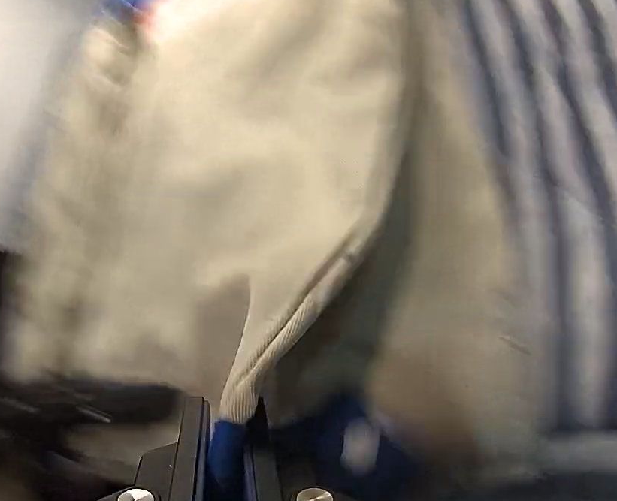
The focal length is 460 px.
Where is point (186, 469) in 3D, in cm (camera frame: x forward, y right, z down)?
(8.1, -2.3, 4.2)

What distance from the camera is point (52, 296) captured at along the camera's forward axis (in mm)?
347

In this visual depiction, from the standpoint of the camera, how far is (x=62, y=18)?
0.874 meters

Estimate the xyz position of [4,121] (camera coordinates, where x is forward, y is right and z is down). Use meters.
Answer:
(0.746, -0.576, -0.270)

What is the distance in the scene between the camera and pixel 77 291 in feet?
1.049

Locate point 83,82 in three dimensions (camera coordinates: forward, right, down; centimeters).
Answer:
(45.3, -24.0, -19.4)

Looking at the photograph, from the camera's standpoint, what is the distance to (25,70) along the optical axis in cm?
79.3

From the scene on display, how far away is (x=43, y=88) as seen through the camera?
0.823 m

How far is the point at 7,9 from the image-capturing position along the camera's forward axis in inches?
30.03

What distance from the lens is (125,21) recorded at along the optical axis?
48.4 centimetres

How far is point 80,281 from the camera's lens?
321 mm

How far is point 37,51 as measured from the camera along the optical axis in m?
0.818
